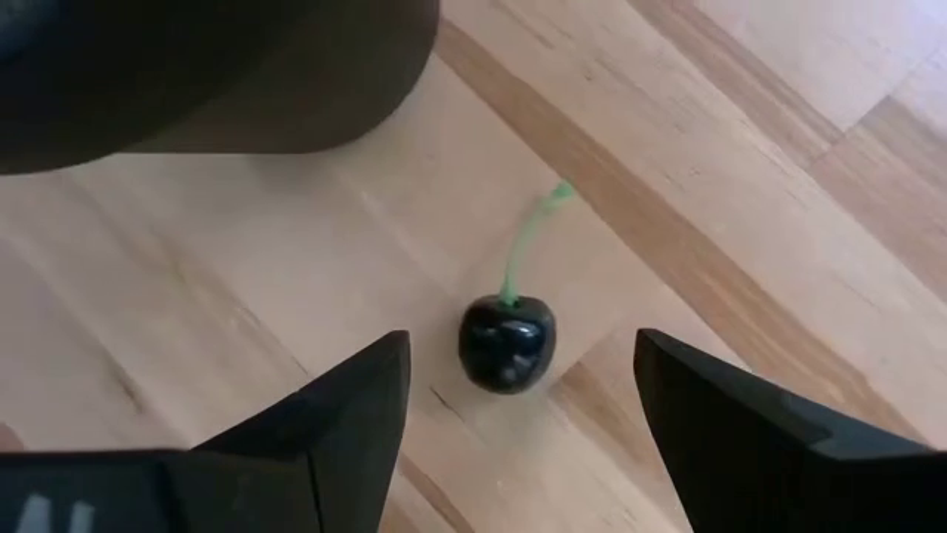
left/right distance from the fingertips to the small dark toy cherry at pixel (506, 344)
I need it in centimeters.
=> Left 0.5 centimetres.
